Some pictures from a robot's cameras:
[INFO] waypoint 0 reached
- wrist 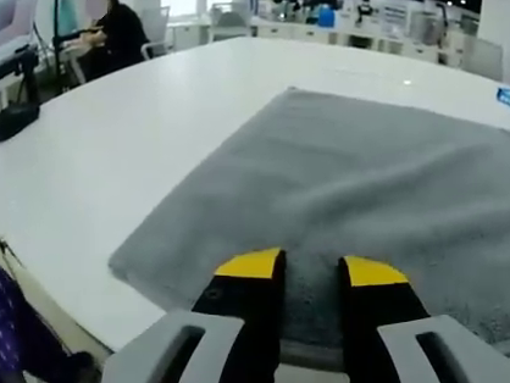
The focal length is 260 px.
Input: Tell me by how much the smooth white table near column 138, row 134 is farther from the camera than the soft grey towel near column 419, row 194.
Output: approx. 8.2 cm
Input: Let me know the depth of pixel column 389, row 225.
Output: approx. 14.4 cm
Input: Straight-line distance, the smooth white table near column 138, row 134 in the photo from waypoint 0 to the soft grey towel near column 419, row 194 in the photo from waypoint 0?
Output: approx. 26.3 cm
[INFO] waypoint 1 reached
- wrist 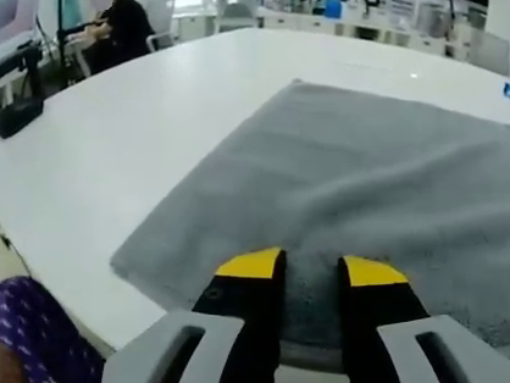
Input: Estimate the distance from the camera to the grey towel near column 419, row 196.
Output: approx. 15.8 cm
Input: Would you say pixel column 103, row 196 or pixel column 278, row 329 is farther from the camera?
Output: pixel column 103, row 196
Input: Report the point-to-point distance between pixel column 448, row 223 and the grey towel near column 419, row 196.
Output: approx. 3.2 cm
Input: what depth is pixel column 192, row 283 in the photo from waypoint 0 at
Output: approx. 12.0 cm
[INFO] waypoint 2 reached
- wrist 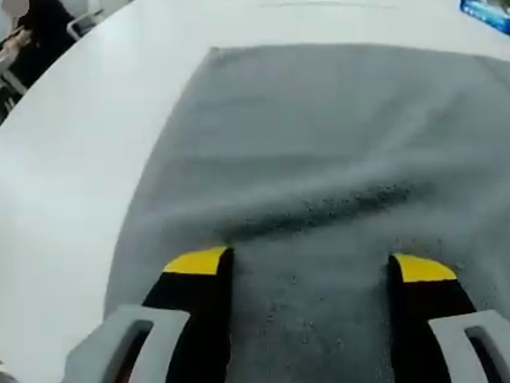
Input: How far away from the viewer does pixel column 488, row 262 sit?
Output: approx. 9.9 cm
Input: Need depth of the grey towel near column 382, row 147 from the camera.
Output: approx. 15.9 cm
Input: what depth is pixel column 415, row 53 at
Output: approx. 22.9 cm
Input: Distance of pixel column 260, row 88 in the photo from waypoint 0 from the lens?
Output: approx. 37.1 cm
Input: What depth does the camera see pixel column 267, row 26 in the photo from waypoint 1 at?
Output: approx. 236.6 cm
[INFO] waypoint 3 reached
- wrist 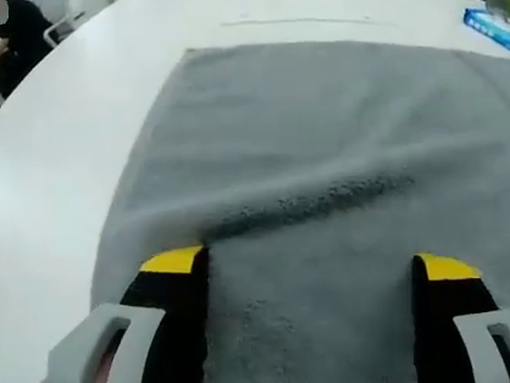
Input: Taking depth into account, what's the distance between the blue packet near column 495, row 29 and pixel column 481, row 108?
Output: approx. 35.6 cm
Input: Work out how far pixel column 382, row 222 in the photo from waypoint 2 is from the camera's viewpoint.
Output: approx. 12.9 cm
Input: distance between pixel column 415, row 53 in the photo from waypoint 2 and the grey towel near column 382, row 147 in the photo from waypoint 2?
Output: approx. 17.7 cm
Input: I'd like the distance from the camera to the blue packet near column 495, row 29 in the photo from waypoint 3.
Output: approx. 26.6 cm
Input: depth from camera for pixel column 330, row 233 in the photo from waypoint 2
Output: approx. 13.1 cm
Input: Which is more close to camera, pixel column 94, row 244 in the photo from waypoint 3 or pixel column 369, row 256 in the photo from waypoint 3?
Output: pixel column 369, row 256 in the photo from waypoint 3
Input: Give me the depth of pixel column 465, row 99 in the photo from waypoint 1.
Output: approx. 34.1 cm
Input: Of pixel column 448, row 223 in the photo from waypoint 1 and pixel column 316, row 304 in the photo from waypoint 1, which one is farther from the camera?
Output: pixel column 448, row 223 in the photo from waypoint 1
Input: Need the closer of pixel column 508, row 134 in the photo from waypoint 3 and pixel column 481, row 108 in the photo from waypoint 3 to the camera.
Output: pixel column 508, row 134 in the photo from waypoint 3
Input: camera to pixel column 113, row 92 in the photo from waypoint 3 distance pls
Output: approx. 24.4 cm
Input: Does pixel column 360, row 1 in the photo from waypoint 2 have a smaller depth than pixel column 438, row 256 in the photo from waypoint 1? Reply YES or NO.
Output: NO
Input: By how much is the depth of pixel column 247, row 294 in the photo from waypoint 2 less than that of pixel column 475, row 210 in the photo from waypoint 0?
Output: 2.2 cm
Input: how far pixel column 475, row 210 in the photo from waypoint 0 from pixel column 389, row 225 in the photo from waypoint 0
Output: approx. 7.9 cm
